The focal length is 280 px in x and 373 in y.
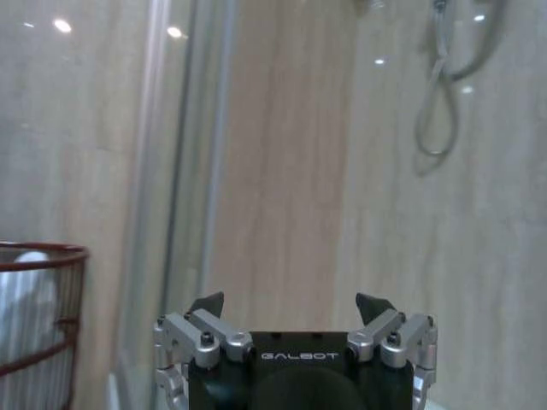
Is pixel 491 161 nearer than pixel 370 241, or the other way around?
pixel 491 161

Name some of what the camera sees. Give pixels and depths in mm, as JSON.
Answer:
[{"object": "hamper", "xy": [34, 315], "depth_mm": 541}]

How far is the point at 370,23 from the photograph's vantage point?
1.17 metres

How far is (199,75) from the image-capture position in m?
0.85

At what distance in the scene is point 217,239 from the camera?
901mm

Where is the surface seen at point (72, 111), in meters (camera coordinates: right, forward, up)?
(-0.523, 0.691, 0.193)

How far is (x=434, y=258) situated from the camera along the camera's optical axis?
2.838ft

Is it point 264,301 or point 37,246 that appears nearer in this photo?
point 37,246

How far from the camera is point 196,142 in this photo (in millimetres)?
852

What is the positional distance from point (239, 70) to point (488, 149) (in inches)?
30.85

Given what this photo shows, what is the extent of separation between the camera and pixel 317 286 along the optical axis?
1.13 meters

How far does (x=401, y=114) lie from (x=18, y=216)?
116.5 centimetres

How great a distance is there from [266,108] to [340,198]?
431 mm

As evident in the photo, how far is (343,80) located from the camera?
118.8cm

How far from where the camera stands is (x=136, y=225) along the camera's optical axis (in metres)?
0.74

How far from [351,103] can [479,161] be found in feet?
1.75

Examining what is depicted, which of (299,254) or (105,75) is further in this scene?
(299,254)

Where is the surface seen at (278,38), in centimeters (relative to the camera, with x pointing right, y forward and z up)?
(0.2, 99.5, 47.3)
